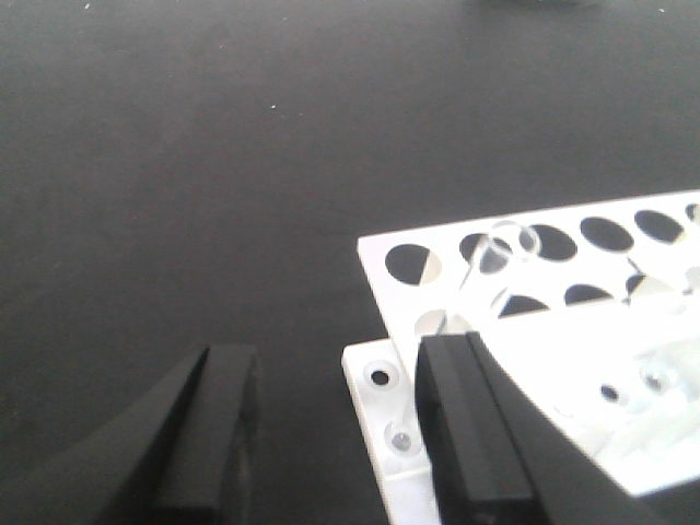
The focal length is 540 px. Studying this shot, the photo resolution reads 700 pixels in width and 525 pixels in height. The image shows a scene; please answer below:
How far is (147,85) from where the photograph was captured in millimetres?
452

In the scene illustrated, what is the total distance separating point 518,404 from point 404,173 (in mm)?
323

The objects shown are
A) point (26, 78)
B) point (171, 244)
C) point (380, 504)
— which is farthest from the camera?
point (26, 78)

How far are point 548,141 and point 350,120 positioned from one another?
0.535 ft

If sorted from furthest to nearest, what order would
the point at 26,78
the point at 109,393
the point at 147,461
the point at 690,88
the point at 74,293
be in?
1. the point at 690,88
2. the point at 26,78
3. the point at 74,293
4. the point at 109,393
5. the point at 147,461

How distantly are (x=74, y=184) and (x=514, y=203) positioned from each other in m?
0.304

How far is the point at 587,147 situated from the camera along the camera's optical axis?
44.4 cm

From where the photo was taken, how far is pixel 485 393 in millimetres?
92

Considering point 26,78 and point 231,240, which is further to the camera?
point 26,78

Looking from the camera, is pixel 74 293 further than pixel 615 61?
No

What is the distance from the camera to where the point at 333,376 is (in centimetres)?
28.0

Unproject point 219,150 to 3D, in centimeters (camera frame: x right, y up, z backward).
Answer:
(-8.8, 6.5, -40.3)

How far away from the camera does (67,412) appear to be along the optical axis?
25.6 cm

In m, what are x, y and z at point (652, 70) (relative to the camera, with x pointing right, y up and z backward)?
(0.316, 0.168, -0.546)

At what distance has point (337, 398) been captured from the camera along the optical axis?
0.272m

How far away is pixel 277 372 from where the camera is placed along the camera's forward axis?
279 millimetres

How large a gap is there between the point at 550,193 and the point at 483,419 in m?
0.346

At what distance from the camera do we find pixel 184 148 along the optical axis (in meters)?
0.401

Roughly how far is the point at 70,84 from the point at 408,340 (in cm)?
38.5

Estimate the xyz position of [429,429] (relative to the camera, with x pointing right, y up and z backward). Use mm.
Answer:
(17, -36, -102)

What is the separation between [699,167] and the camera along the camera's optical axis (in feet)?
1.428

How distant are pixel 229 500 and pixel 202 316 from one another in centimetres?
22.6
